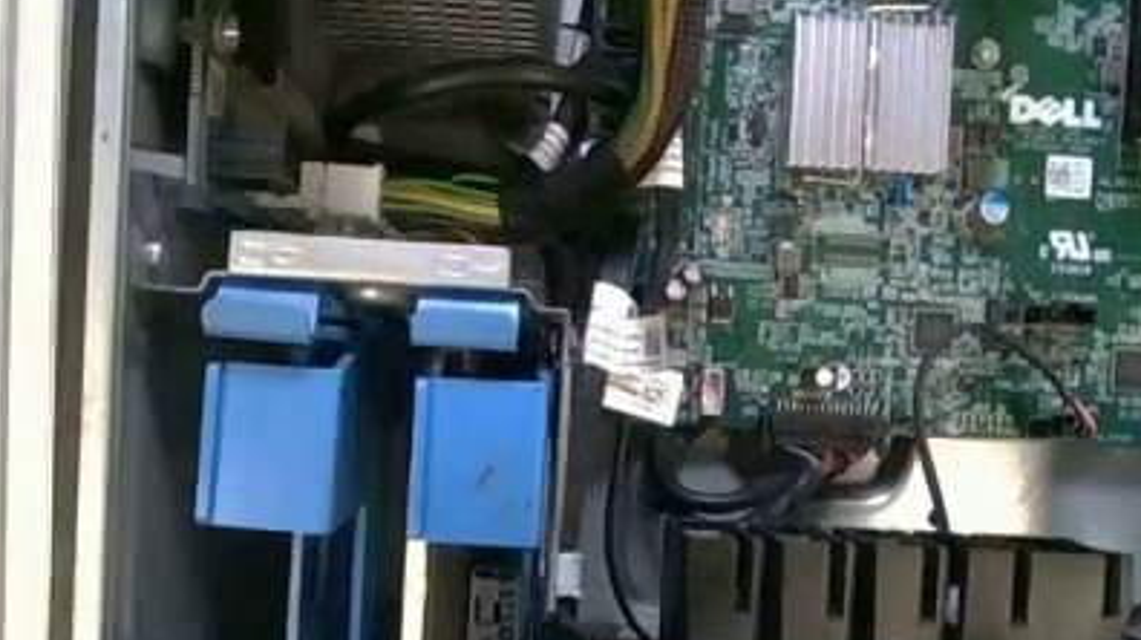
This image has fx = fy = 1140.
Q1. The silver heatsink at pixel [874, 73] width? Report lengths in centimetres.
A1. ~4.4 centimeters

